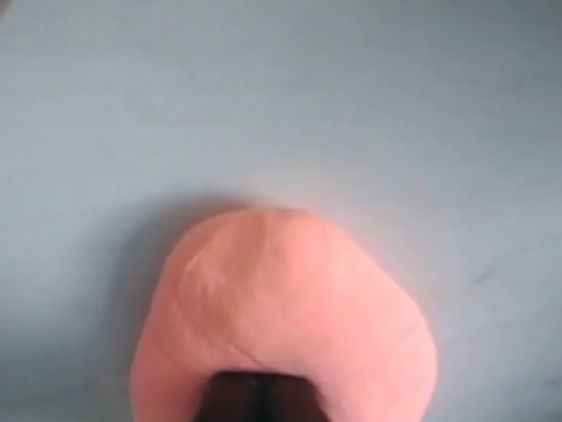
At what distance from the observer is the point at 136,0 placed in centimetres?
10.7

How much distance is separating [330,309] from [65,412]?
2.31 inches

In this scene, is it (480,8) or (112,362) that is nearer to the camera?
(480,8)

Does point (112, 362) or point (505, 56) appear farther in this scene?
point (112, 362)

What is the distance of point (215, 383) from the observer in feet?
0.35

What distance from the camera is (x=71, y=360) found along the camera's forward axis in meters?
0.13

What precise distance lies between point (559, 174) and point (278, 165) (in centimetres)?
4.4

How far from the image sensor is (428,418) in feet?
0.45

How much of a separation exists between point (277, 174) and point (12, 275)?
5.0 centimetres

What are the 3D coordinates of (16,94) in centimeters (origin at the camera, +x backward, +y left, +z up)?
(-11.2, 4.1, 1.8)

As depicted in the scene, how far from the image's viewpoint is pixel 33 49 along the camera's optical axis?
109mm

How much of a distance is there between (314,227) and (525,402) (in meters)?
0.05

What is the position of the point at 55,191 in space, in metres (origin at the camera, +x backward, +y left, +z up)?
(-0.118, 0.037, 0.003)

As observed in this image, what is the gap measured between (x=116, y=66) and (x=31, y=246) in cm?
3.5

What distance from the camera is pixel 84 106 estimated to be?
0.11m

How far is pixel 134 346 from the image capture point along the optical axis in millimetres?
130

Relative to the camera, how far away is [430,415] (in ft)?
0.45

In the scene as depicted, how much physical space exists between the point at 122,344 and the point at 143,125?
1.63 inches

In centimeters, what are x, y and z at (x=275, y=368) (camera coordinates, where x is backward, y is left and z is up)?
(-11.1, 0.1, -2.4)

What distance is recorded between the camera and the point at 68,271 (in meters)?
0.12
